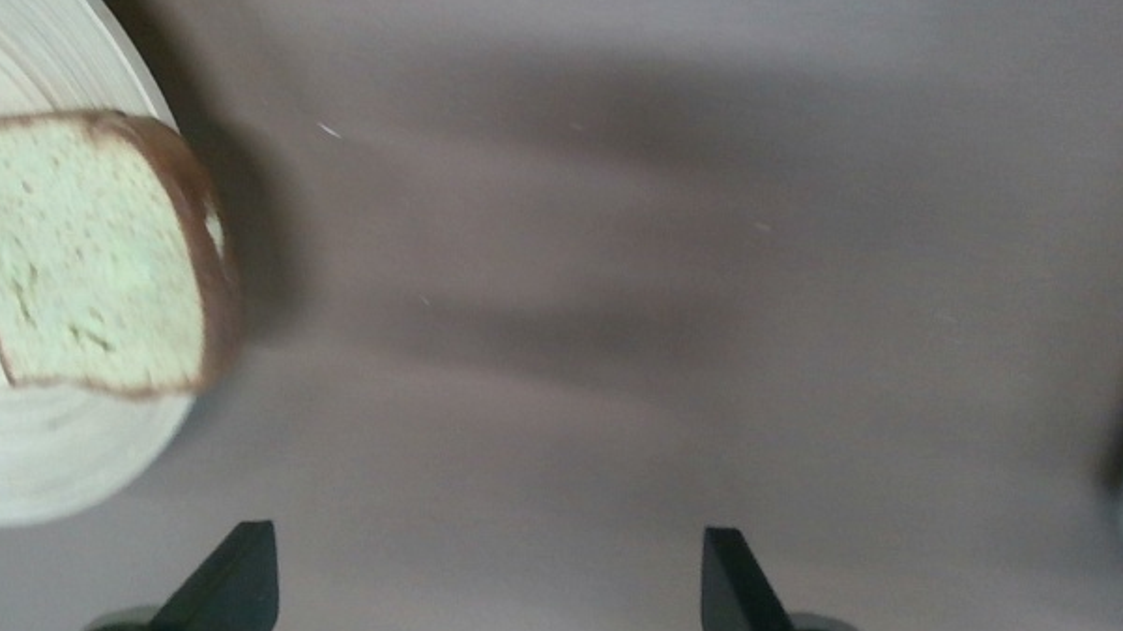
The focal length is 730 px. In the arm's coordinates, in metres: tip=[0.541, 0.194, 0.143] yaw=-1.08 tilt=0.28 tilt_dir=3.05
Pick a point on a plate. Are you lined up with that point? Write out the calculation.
Plate: pixel (29, 38)
Spot straight below the gripper: (569, 305)
Offset right in the picture ~ -0.203 m
Offset up in the picture ~ 0.106 m
Picture right, in the arm's axes = (cos(yaw), sin(yaw)) = (cos(-1.08), sin(-1.08)) = (0.471, -0.882)
Picture up, in the arm's axes = (-sin(yaw), cos(yaw)) = (0.882, 0.471)
Move = offset right * picture right + offset up * picture up = -0.203 * (0.471, -0.882) + 0.106 * (0.882, 0.471) = (-0.002, 0.229) m
Goal = tip + move = (0.541, 0.194) + (-0.002, 0.229) = (0.539, 0.423) m
Distance to move = sqrt((-0.002)**2 + 0.229**2) = 0.229 m
Lined up (within 0.02 m)? 0.229 >= 0.02, so no
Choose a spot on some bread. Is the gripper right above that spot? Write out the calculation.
Bread: pixel (79, 212)
Spot straight below the gripper: (569, 305)
Offset right in the picture ~ -0.177 m
Offset up in the picture ~ 0.046 m
Picture right, in the arm's axes = (cos(yaw), sin(yaw)) = (cos(-1.08), sin(-1.08)) = (0.471, -0.882)
Picture up, in the arm's axes = (-sin(yaw), cos(yaw)) = (0.882, 0.471)
Move = offset right * picture right + offset up * picture up = -0.177 * (0.471, -0.882) + 0.046 * (0.882, 0.471) = (-0.043, 0.178) m
Goal = tip + move = (0.541, 0.194) + (-0.043, 0.178) = (0.498, 0.372) m
Distance to move = sqrt((-0.043)**2 + 0.178**2) = 0.183 m
Lined up (within 0.02 m)? 0.183 >= 0.02, so no
